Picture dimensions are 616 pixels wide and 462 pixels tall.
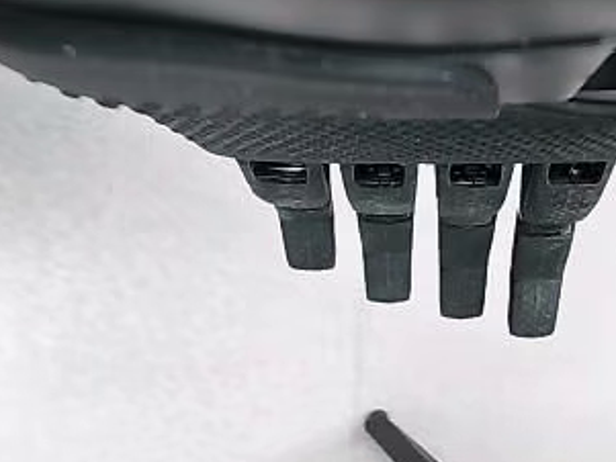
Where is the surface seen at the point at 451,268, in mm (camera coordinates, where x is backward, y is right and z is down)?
(-168, 39, 10)

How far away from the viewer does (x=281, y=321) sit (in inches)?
24.58

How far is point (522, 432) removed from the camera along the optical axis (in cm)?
81.1

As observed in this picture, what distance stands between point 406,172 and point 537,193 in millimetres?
30

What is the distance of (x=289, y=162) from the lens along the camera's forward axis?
0.391ft

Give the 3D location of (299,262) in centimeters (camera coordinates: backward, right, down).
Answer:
(-17.0, -0.2, 0.8)

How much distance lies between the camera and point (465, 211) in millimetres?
143

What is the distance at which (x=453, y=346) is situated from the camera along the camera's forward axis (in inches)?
28.30

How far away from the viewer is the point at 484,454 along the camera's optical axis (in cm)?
79.3

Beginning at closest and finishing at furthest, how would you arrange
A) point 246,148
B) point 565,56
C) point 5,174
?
1. point 565,56
2. point 246,148
3. point 5,174

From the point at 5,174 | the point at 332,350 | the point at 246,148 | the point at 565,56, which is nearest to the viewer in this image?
the point at 565,56

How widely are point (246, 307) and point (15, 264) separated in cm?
18.6

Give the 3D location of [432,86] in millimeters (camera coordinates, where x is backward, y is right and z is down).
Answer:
(-63, 12, -14)

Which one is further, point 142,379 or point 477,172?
point 142,379

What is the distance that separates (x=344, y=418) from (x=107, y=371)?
25.4 centimetres

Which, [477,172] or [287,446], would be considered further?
[287,446]

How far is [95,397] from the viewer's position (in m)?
0.574

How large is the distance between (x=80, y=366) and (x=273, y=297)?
17.6cm

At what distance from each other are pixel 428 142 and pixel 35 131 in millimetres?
477

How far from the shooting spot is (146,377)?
1.922 ft

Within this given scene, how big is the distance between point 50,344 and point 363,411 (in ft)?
1.061

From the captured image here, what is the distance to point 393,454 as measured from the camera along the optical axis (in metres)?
0.633

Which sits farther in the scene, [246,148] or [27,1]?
[246,148]
